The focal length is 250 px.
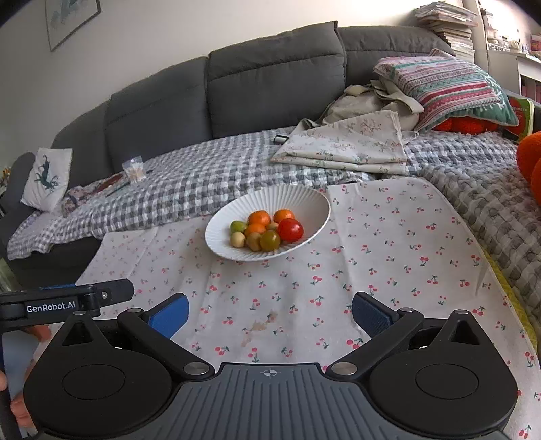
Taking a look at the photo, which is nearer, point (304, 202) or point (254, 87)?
point (304, 202)

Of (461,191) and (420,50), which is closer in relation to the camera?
(461,191)

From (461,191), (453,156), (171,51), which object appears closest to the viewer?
(461,191)

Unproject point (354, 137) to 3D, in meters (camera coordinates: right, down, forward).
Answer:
(0.211, -0.246, 0.586)

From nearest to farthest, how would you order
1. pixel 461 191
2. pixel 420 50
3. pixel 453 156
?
pixel 461 191 < pixel 453 156 < pixel 420 50

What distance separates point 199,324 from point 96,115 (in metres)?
1.37

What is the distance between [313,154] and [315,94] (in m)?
0.47

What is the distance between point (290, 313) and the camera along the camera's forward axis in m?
0.30

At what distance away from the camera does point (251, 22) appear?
0.90 m

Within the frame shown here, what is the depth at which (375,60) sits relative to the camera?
766mm

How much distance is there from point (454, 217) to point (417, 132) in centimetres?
30.7

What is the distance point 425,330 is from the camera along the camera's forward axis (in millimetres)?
73

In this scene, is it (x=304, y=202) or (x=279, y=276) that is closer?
(x=279, y=276)

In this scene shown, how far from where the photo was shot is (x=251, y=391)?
0.05 m

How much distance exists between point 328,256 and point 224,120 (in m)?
0.81

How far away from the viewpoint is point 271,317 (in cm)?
29.8

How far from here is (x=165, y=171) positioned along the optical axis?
72.6cm

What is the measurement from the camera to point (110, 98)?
1085mm

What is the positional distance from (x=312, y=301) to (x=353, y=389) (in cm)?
26.1

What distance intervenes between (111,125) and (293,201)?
113.7 cm

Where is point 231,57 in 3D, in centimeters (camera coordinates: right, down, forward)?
(-17.1, -76.0, 88.2)

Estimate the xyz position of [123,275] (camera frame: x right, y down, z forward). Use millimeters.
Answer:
(-301, 83, 447)

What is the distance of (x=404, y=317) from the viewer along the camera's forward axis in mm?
79
